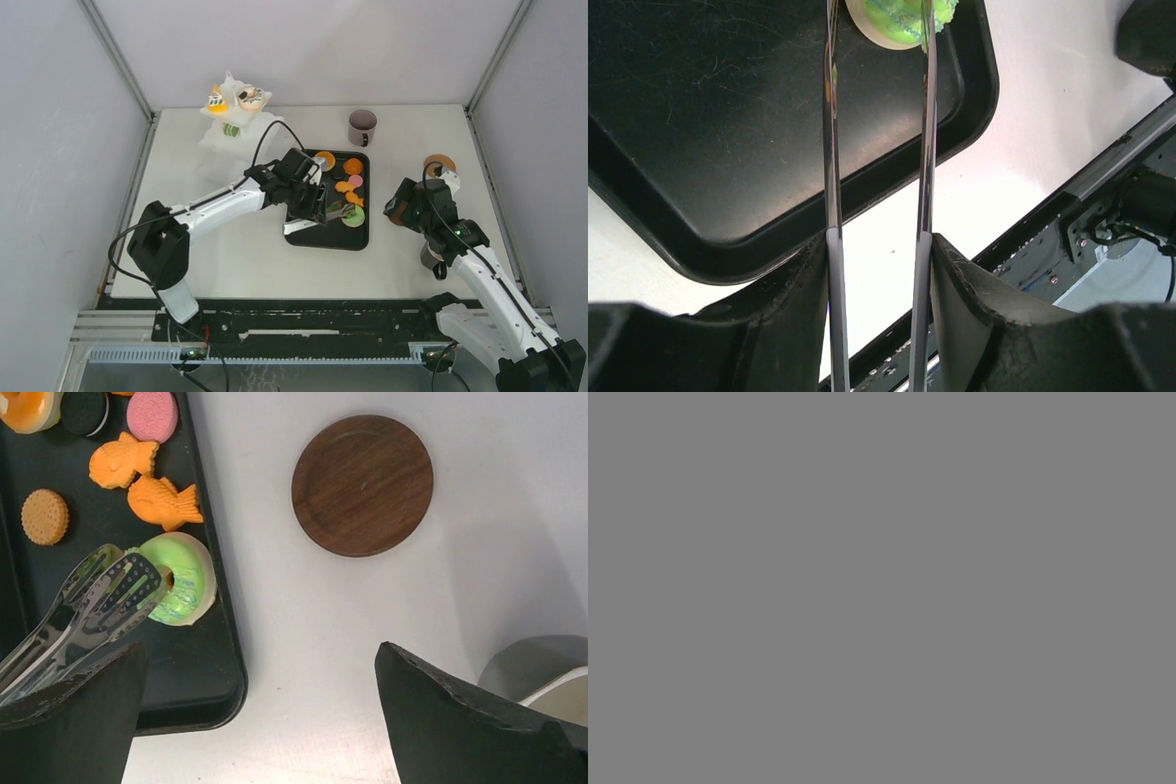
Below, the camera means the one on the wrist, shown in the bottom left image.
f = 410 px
| TCP advance needed to reach the black rectangular tray @ (189, 670) | 8 centimeters |
| TCP lateral offset to the glazed green toy doughnut @ (191, 589) | left by 5 centimeters |
| gripper advance to level with the glazed green toy doughnut @ (191, 589) | 10 centimeters |
| the black rectangular tray @ (189, 670) lateral side relative to the gripper | left |
